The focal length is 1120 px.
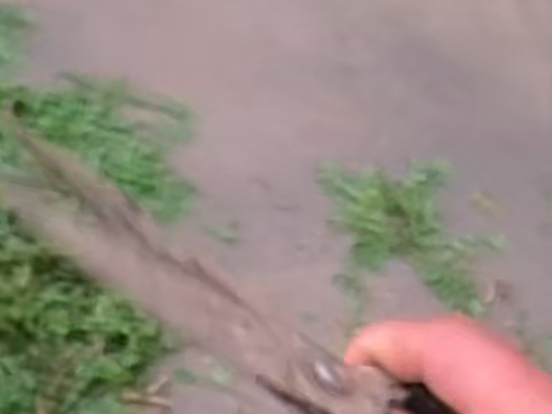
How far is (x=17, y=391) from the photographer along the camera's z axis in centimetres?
79.3

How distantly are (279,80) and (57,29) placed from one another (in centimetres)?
20.5

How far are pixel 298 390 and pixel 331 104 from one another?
704mm

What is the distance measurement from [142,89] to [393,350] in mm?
733

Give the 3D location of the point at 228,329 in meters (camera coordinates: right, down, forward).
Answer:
(-0.010, 0.026, 0.243)

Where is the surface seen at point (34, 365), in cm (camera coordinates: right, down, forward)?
(-16.2, 11.0, 79.5)

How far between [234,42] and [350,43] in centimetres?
9.8

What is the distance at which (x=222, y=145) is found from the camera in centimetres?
93.0

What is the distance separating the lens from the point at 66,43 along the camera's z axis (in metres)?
1.014

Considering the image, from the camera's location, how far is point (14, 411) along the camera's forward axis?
79.6cm

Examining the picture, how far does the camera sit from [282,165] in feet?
2.987

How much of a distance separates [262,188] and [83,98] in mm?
175

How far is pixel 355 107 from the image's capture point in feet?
3.058

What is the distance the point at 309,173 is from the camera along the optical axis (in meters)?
0.902

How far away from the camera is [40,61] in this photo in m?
1.001

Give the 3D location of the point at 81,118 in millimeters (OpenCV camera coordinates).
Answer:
(-152, -69, 949)

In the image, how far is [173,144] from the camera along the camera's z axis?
3.093 ft
